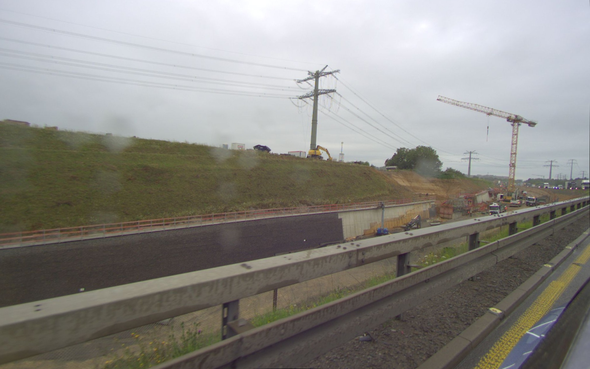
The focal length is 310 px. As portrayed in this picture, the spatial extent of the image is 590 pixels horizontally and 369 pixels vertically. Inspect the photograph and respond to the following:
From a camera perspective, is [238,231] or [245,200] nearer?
[238,231]

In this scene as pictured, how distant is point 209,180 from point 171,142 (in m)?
15.2

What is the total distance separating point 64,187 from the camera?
38686mm

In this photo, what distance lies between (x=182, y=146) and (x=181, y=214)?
22.4 m

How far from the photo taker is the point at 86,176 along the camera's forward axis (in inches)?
1644

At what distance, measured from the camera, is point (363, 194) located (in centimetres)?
7207

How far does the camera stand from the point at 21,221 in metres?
32.5

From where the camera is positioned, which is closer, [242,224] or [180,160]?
[242,224]

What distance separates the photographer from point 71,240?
3225 centimetres

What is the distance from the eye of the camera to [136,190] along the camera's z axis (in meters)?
43.0

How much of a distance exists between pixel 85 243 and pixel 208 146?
34987 mm

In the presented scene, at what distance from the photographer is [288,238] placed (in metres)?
49.5

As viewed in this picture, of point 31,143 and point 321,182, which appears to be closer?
point 31,143

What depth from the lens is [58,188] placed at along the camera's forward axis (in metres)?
38.2

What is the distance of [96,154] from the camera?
4646cm

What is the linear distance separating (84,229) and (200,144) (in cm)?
3193

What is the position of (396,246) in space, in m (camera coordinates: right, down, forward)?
(16.11, 9.58, 46.69)

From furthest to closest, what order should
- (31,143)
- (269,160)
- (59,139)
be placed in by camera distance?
(269,160)
(59,139)
(31,143)

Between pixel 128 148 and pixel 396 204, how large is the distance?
57.5 m

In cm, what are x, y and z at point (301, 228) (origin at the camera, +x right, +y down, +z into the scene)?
(181, 772, 5171)

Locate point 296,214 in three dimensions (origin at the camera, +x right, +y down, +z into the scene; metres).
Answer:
(0.90, 5.46, 51.25)

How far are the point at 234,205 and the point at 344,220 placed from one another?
22417mm

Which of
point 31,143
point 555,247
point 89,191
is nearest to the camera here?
point 555,247
